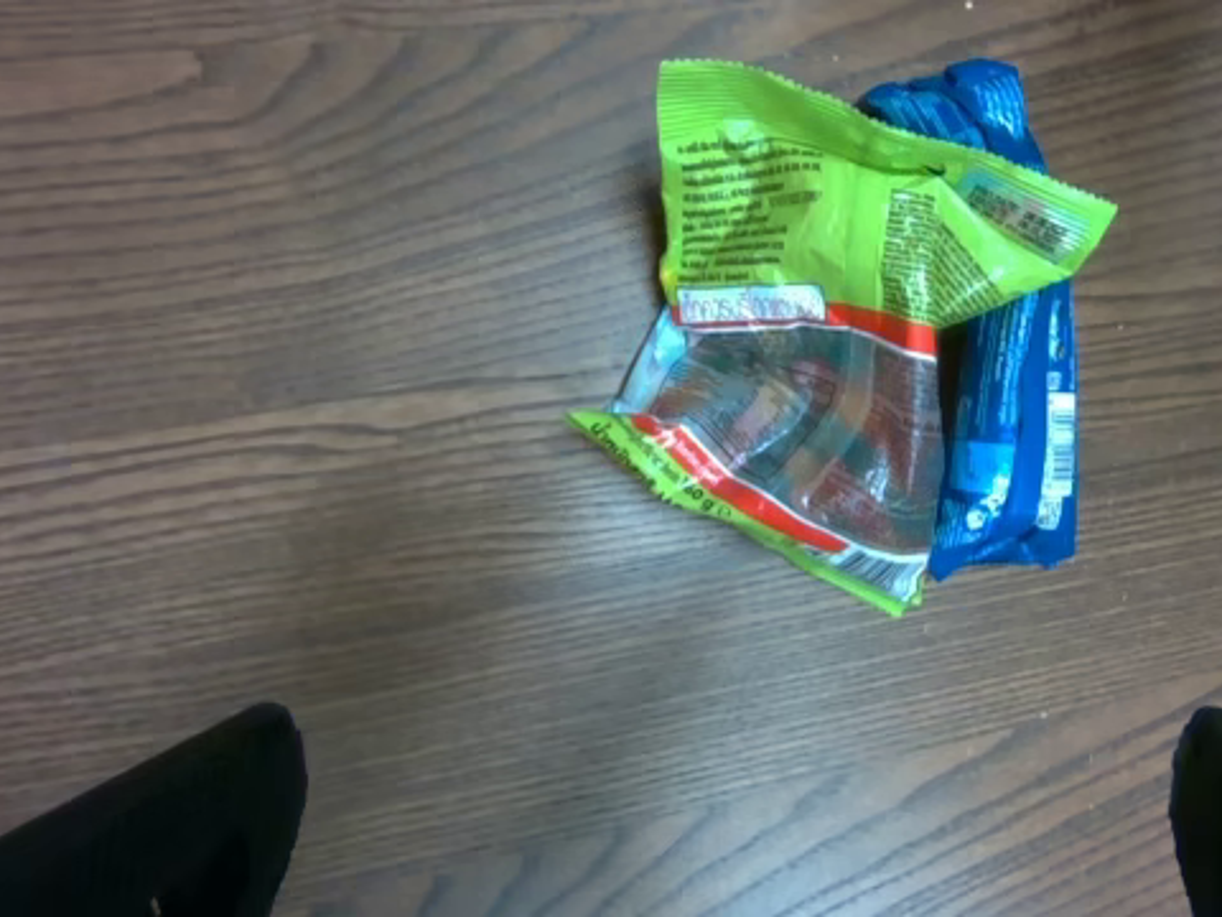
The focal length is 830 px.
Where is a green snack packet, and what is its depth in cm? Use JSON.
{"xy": [856, 230], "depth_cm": 24.7}
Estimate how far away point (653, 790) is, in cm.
28.9
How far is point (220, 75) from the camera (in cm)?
27.1
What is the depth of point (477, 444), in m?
0.282
